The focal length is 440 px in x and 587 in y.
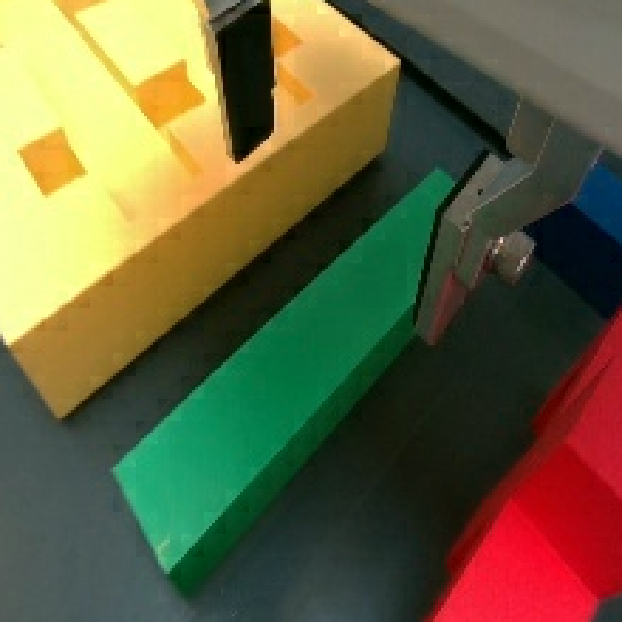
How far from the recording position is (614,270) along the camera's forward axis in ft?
0.784

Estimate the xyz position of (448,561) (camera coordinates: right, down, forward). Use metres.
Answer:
(0.058, 0.080, 0.187)

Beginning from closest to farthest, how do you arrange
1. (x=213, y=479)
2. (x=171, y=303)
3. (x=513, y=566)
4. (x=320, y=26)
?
1. (x=513, y=566)
2. (x=213, y=479)
3. (x=171, y=303)
4. (x=320, y=26)

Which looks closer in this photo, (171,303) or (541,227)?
(171,303)

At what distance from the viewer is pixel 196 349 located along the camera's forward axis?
228 millimetres

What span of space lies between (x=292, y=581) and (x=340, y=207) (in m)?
0.168

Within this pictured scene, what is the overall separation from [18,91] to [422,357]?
23.7 cm

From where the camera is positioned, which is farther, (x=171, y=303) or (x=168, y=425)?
(x=171, y=303)

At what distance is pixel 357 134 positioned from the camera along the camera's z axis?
266 millimetres

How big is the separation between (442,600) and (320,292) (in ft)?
0.355

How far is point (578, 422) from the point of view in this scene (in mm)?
111

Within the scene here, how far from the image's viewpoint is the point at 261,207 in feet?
0.766

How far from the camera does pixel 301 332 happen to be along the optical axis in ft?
0.636

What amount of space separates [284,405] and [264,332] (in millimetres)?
28

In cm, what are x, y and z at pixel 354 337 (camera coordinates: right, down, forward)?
(1.9, 0.9, 19.4)

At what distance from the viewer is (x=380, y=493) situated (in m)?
0.201

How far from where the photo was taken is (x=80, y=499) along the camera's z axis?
191 mm

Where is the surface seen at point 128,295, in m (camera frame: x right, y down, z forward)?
(-0.081, -0.005, 0.195)

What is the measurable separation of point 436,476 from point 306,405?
73 mm

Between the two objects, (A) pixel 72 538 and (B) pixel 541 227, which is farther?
(B) pixel 541 227

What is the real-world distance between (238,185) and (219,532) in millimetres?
117

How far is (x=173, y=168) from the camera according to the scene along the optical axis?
221 mm

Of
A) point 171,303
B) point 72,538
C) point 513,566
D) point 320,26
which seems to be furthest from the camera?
point 320,26
